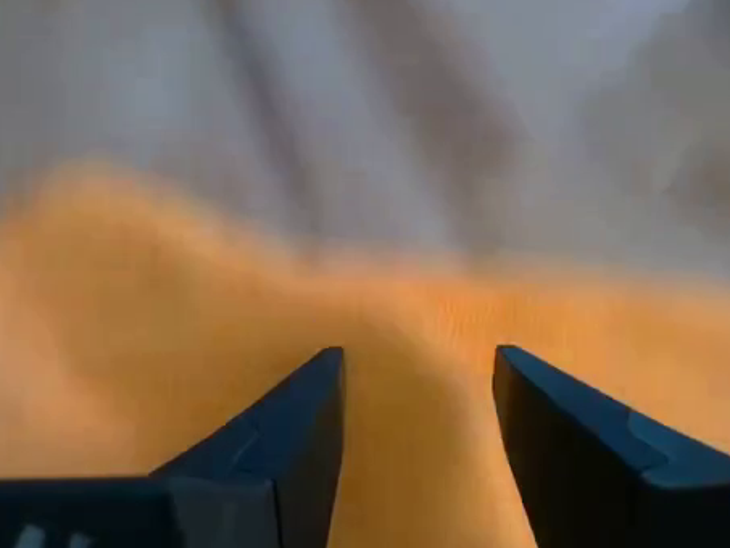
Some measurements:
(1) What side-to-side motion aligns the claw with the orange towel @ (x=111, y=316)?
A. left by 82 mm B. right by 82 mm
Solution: A
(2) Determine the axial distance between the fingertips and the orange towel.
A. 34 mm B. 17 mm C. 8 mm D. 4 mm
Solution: A
